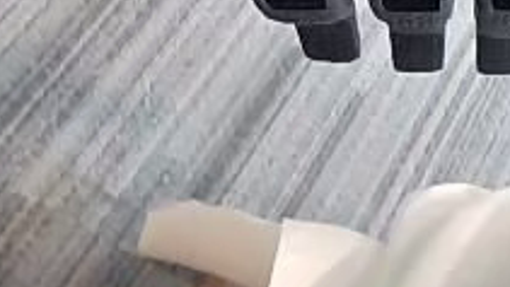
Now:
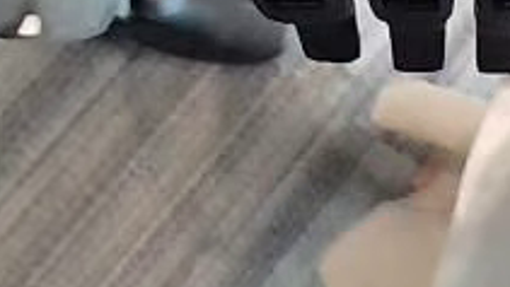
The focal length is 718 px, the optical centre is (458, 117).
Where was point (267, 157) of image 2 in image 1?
out of view
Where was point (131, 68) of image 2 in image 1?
out of view
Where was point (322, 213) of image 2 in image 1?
out of view
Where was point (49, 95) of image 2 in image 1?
out of view
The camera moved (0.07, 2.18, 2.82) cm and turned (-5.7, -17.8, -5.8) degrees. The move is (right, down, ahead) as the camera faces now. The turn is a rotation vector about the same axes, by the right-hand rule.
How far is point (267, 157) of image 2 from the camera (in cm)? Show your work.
In image 1: out of view, so can't triangulate
Estimated depth ~ 56.6 cm
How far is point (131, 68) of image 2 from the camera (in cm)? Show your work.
In image 1: out of view, so can't triangulate
Estimated depth ~ 54.4 cm
